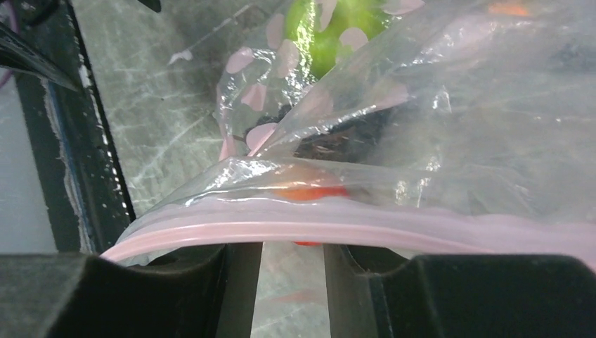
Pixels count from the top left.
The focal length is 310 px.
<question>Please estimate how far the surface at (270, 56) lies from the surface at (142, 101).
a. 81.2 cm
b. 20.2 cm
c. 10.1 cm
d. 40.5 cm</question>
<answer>b.</answer>
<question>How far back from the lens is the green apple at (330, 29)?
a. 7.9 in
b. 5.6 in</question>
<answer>a.</answer>
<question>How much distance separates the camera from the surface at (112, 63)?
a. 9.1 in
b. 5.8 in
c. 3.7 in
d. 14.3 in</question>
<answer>d.</answer>
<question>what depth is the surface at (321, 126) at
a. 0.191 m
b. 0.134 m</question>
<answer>a.</answer>
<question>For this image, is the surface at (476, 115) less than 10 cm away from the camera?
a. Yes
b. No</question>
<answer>b.</answer>
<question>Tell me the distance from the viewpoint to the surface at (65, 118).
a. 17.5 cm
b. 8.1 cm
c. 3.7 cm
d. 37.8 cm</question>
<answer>d.</answer>
